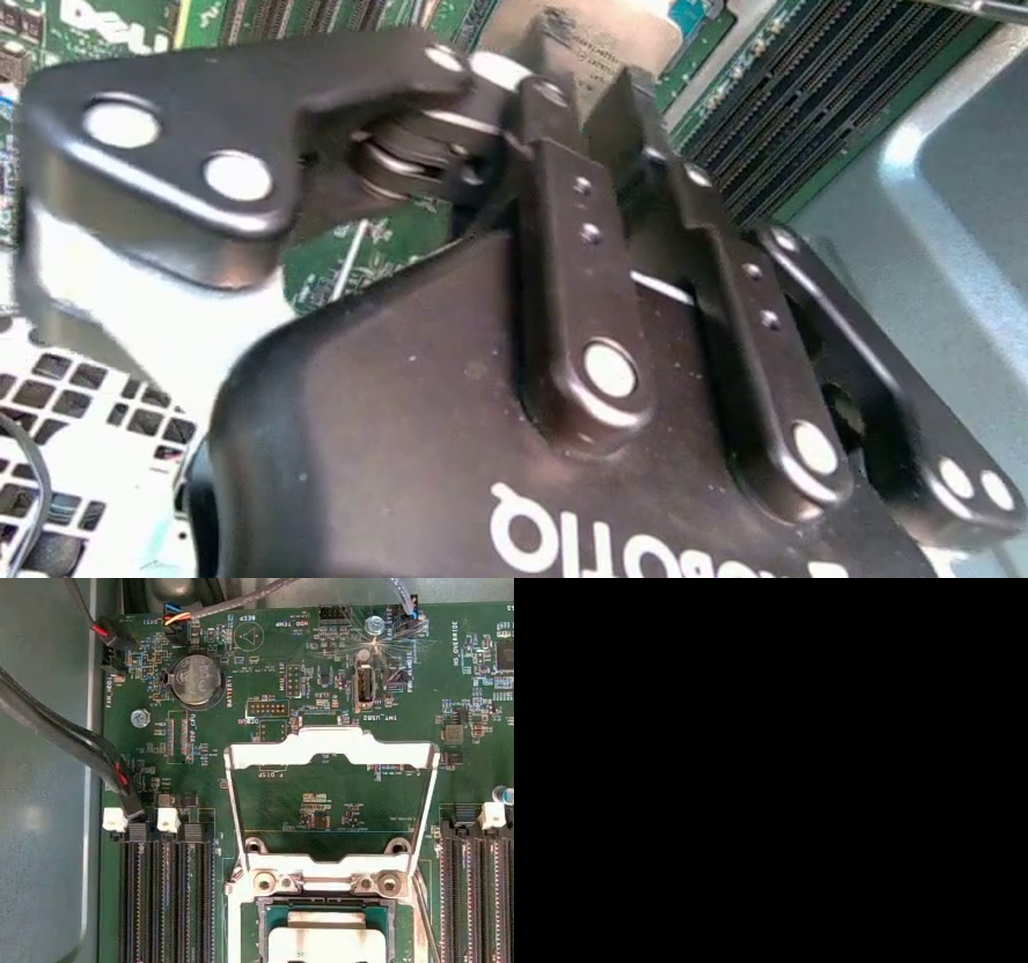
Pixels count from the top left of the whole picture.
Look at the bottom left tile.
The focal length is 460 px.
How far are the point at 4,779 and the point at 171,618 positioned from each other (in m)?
0.077

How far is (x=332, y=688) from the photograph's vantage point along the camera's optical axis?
0.173m

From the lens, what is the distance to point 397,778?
170 mm

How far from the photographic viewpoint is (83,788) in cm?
17.7

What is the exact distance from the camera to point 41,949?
15.4 centimetres

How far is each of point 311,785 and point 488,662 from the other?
81 millimetres

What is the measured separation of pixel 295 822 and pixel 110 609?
11.5 cm

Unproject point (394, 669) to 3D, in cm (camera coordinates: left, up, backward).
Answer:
(-5.2, 3.8, -17.0)

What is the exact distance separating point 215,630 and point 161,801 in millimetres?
69

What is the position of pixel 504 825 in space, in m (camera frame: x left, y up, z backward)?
(-0.089, -0.020, -0.161)

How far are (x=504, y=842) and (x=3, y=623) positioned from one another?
0.179 meters

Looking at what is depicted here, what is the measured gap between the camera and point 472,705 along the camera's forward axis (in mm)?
169

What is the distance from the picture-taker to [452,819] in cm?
16.8

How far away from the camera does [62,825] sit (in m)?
0.163

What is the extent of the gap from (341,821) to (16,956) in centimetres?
11.6

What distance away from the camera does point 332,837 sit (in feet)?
0.564

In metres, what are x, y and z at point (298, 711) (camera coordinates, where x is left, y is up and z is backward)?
(-0.016, 0.022, -0.173)

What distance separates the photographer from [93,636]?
0.176m
